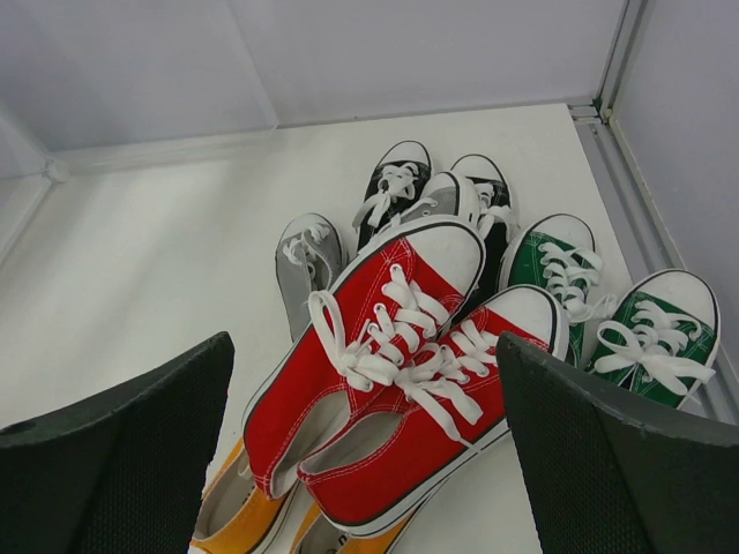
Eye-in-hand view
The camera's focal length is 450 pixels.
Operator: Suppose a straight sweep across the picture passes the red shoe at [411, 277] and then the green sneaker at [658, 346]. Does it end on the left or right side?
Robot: right
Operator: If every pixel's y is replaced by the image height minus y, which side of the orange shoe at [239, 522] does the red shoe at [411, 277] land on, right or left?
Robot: right
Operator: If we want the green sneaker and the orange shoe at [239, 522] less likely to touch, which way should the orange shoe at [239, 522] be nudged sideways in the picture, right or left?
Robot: left
